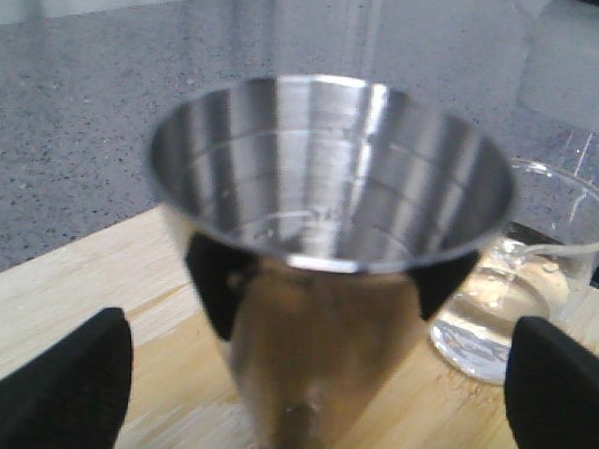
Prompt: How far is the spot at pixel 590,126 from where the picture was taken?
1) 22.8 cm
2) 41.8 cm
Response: 2

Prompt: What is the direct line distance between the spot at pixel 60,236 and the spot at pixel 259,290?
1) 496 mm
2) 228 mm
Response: 2

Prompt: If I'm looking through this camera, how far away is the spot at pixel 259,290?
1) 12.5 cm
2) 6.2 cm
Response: 2

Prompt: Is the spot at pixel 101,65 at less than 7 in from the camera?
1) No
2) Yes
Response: 1

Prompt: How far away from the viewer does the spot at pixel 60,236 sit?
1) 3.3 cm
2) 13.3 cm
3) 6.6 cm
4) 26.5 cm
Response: 4

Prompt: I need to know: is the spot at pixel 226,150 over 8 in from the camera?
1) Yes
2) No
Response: 2

